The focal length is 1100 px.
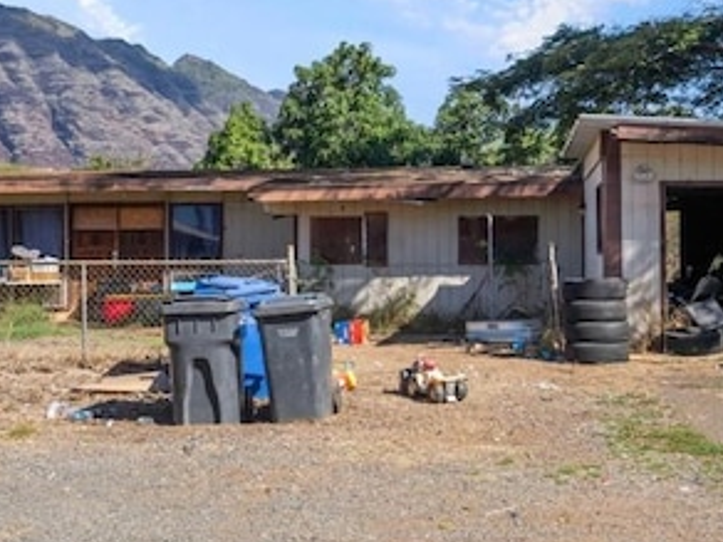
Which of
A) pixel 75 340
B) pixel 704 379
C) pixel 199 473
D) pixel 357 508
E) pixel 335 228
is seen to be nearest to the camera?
pixel 357 508

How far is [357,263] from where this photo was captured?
20462 millimetres

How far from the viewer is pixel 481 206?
786 inches

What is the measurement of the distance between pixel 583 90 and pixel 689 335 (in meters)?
10.7

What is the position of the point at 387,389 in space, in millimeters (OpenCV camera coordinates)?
(294, 1296, 12018)

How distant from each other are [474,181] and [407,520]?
546 inches

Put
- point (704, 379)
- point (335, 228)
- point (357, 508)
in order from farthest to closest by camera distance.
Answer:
point (335, 228)
point (704, 379)
point (357, 508)

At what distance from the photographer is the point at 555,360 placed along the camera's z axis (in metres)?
14.5

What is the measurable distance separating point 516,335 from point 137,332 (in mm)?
6910

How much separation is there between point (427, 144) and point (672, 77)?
1383 cm

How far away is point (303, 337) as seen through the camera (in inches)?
394

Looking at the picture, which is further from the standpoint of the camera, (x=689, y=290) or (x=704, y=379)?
(x=689, y=290)

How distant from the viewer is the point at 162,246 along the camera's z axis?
23.4m

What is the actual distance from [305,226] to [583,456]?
13.1 meters

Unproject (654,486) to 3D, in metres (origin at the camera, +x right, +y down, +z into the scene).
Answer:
(1.95, 1.43, 7.15)

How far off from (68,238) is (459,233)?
8.60 meters

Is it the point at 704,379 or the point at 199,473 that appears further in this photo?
the point at 704,379

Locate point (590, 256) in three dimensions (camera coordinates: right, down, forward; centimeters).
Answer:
(374, -24, 1770)

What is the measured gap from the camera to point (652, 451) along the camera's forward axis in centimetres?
833

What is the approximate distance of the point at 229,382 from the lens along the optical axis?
1003cm

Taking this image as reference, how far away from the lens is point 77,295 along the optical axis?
879 inches

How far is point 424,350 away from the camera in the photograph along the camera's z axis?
16670 millimetres
